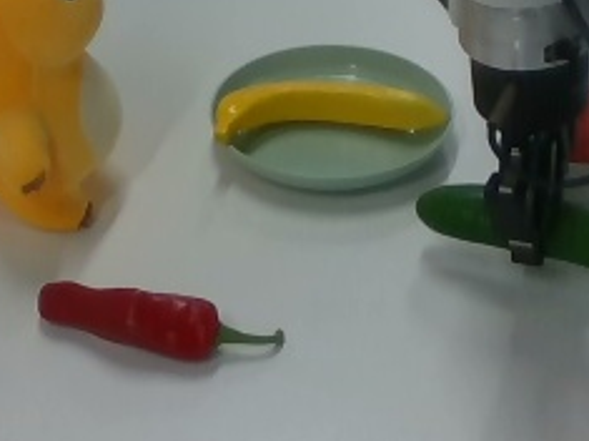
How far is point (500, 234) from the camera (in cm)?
102.4
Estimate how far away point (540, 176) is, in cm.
101.9
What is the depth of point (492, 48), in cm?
94.5
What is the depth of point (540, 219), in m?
1.03
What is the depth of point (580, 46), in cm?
94.0
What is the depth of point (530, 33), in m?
0.93
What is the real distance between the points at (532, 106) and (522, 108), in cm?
0.7
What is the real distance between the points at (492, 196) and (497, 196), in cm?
0.3
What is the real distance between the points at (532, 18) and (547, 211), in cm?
22.6
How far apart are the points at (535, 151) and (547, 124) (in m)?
0.03
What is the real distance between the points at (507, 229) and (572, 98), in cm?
10.4
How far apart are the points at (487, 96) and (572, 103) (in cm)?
5.3
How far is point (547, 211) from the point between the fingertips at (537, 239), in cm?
2.5
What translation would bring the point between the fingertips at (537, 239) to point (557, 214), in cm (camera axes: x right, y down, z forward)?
1.7, -1.8, 0.9
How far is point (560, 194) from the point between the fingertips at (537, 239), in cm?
3.6
